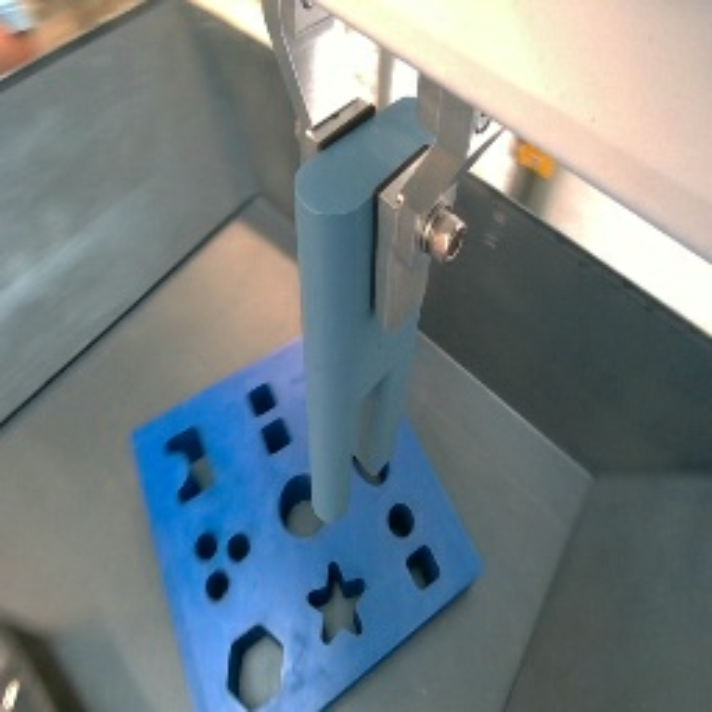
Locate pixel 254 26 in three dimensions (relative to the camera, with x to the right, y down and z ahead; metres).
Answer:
(-0.109, -0.289, 0.503)

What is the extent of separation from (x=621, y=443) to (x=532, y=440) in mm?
81

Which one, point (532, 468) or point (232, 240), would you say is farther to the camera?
point (232, 240)

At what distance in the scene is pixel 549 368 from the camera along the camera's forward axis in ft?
1.405

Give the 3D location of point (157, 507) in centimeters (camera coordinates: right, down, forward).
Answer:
(-16.1, 9.6, 36.5)

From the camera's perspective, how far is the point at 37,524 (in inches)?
15.96

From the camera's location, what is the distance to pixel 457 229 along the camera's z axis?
0.389 ft

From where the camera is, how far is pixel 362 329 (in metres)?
0.152

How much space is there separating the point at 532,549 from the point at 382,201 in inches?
14.73

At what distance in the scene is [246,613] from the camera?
1.091 feet

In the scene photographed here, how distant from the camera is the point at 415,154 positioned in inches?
5.08

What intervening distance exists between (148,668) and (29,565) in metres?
0.137

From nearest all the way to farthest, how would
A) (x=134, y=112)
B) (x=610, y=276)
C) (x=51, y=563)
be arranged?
(x=610, y=276), (x=51, y=563), (x=134, y=112)

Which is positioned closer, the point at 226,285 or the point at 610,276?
the point at 610,276

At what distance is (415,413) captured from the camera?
466 millimetres

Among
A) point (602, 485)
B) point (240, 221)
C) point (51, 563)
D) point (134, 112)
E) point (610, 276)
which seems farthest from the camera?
point (240, 221)

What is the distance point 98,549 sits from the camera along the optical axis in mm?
397

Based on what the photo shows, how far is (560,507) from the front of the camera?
42.7cm

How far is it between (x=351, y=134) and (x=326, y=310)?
1.64 inches

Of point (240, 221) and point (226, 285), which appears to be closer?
point (226, 285)

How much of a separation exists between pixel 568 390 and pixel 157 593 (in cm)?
41.1

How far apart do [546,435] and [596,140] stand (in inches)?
17.25

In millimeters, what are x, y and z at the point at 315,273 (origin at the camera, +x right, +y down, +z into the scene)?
(-10, -19, 131)
